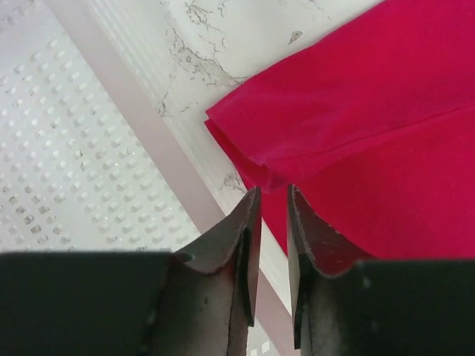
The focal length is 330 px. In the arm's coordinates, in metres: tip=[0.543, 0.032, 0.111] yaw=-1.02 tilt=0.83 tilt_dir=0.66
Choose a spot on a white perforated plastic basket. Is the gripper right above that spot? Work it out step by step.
White perforated plastic basket: pixel (59, 161)
Going straight down, the gripper lands at: (288, 172)
Offset right in the image ≈ -0.173 m
Offset up in the image ≈ 0.008 m
Image right, in the arm's axes = (cos(yaw), sin(yaw)) = (cos(-1.02), sin(-1.02)) = (0.523, -0.852)
Image up, in the arm's axes = (-sin(yaw), cos(yaw)) = (0.852, 0.523)
Move = offset right × image right + offset up × image up = -0.173 × (0.523, -0.852) + 0.008 × (0.852, 0.523) = (-0.084, 0.152) m
Goal = tip + move = (0.543, 0.032) + (-0.084, 0.152) = (0.459, 0.184) m
Length of the move = √((-0.084)² + 0.152²) = 0.174 m
Lined up (within 0.02 m)? 0.174 ≥ 0.02, so no
